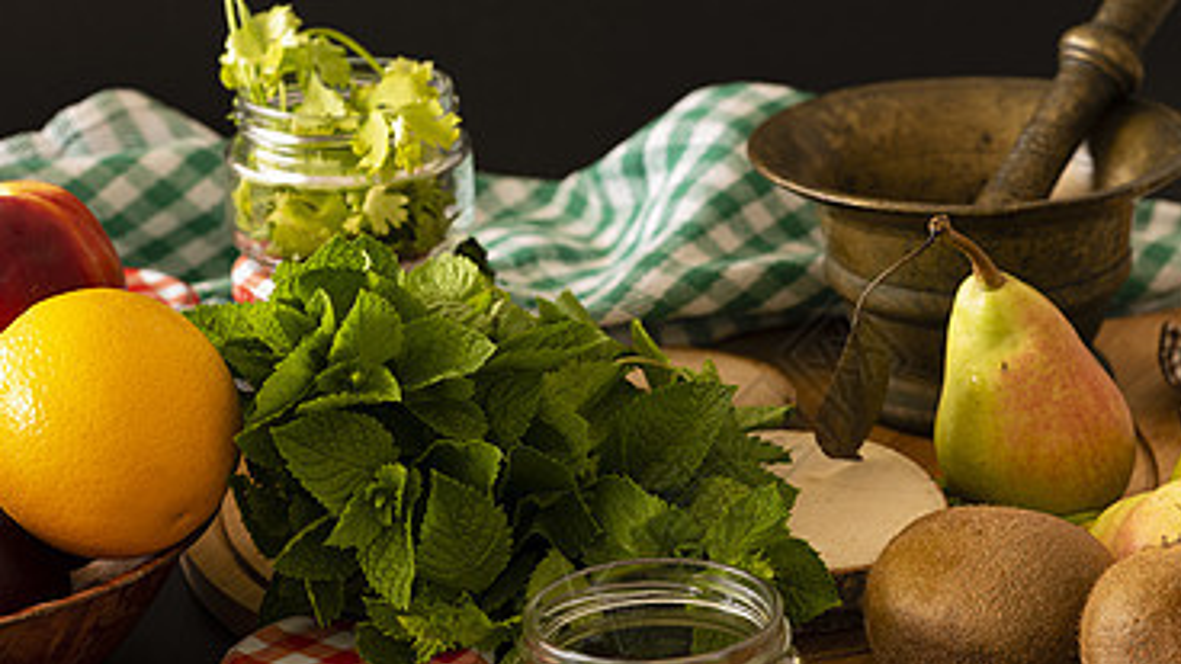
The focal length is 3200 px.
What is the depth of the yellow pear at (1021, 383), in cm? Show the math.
Endpoints: (965, 235), (965, 502)
Physical size: about 7.5 cm
Apparent size = 502 - 235 = 267 px
Depth = focal length * physical size / apparent size = 3200 * 7.5 / 267 = 89.9 cm
